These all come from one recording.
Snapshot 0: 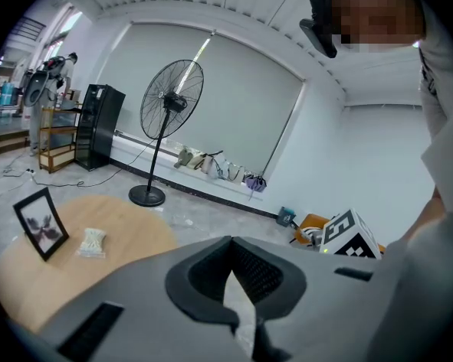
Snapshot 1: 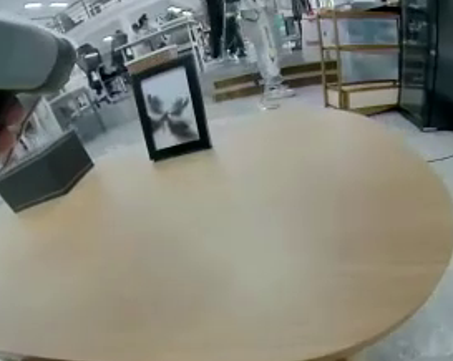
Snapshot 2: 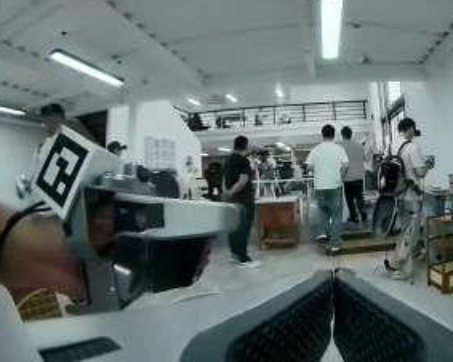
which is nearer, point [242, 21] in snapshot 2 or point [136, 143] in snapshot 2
point [242, 21] in snapshot 2
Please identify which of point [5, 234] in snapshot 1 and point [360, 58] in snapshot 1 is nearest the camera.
point [5, 234] in snapshot 1
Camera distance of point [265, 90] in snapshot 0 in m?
1.48
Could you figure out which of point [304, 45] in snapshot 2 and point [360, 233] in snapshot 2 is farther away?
point [360, 233] in snapshot 2
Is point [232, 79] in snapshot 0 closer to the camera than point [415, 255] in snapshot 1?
No.
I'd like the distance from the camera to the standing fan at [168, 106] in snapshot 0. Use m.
0.88
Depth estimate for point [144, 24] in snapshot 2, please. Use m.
2.62
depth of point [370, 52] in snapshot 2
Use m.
2.71
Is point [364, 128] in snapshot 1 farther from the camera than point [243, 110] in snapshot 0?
No.
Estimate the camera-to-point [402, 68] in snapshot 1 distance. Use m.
1.50
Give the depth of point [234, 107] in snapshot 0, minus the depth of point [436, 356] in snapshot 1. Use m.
1.17
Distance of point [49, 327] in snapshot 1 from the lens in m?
0.19
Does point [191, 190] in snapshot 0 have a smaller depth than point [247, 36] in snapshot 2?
Yes.
